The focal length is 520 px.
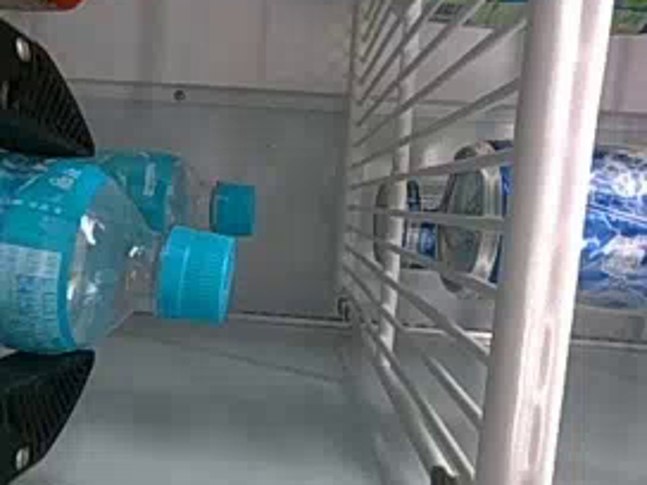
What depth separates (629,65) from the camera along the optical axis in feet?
1.467

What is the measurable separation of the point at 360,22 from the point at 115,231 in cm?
32.4

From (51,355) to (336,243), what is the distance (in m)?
0.318

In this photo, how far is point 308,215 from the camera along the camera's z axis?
45.4cm

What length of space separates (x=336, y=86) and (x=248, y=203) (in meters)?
0.190

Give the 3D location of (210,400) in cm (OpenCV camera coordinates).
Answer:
(-5.5, 7.7, 24.5)

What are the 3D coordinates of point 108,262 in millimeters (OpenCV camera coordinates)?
(-71, 7, 162)

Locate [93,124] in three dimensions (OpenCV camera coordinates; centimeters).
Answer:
(-20.1, -10.3, 43.2)

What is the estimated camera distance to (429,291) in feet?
1.540

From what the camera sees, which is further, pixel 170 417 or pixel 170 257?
pixel 170 417

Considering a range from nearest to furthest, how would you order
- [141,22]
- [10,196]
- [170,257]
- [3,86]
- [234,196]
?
[3,86] < [10,196] < [170,257] < [234,196] < [141,22]

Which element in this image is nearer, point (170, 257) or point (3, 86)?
point (3, 86)

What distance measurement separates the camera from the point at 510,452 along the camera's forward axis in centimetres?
11.3

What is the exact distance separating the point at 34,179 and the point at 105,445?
10.5 cm

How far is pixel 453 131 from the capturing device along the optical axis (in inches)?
18.06

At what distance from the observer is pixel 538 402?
112mm

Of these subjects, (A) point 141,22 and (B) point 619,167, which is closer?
(B) point 619,167

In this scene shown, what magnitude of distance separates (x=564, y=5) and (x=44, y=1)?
27.6cm

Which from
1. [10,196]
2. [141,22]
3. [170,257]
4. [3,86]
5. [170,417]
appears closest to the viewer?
[3,86]

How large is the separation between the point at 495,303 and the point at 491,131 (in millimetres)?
378

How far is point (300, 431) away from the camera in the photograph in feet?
0.725

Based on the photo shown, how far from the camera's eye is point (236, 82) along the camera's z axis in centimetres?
42.9

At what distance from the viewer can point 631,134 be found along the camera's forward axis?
0.477m
